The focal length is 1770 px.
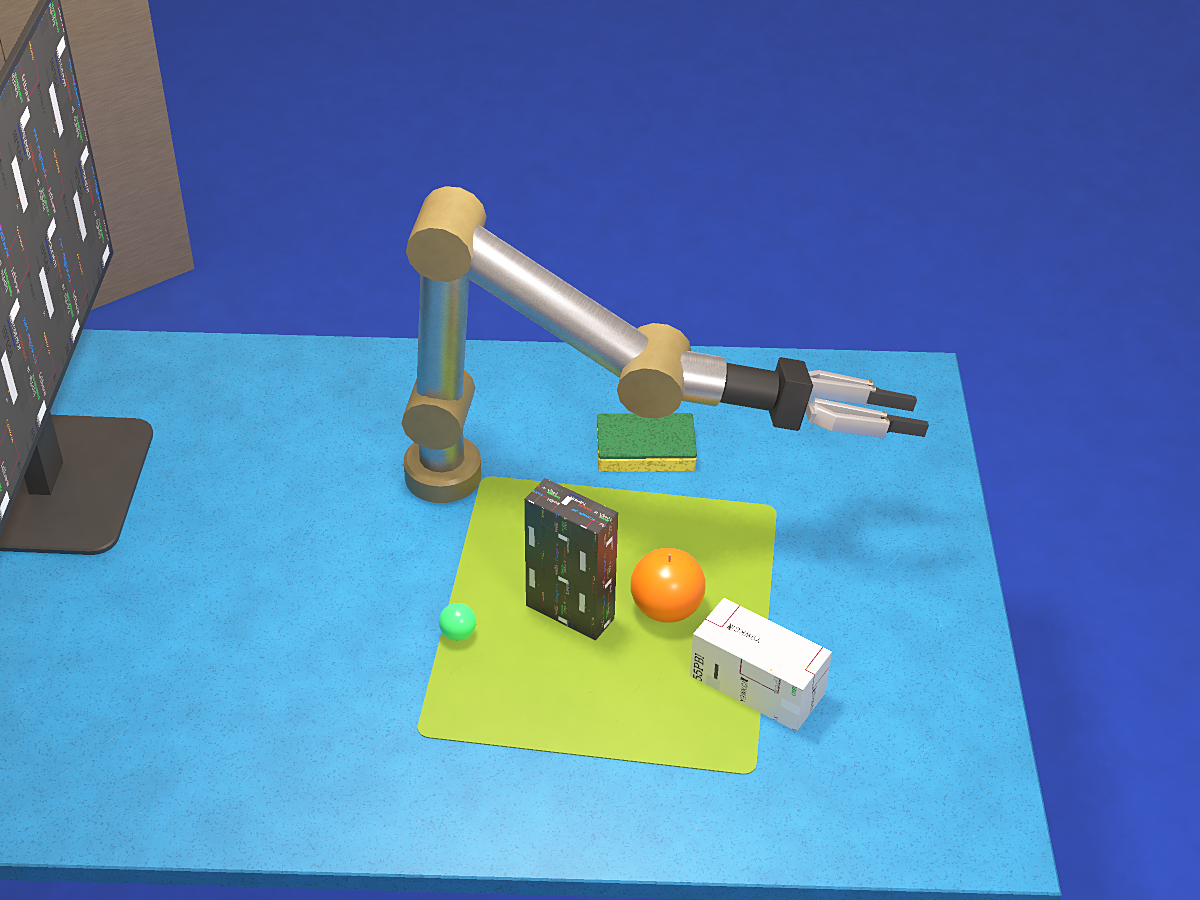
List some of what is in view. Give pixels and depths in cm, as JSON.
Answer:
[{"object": "box", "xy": [760, 663], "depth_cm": 178.4}, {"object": "ball", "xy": [457, 621], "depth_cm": 186.1}]

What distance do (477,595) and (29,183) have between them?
0.648m

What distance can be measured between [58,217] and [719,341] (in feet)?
5.024

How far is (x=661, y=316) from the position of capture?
3.320 m

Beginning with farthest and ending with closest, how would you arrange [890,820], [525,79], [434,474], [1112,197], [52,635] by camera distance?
[525,79]
[1112,197]
[434,474]
[52,635]
[890,820]

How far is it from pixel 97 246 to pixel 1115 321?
1980mm

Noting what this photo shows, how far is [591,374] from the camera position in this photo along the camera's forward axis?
221.1cm

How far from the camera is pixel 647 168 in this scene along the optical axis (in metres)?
3.675

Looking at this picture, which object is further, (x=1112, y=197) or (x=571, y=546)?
(x=1112, y=197)

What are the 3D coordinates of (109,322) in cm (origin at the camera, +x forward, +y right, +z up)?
(327.9, -90.6, 23.6)

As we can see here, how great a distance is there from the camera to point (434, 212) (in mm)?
1796

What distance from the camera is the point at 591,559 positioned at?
1810 mm

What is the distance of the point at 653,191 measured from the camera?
3615mm

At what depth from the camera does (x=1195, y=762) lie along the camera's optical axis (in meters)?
2.588

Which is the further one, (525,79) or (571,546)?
(525,79)

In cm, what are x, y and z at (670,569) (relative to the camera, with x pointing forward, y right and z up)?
(186.9, 7.4, -12.6)

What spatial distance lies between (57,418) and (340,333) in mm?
1174

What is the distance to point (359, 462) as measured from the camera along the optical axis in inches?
82.20
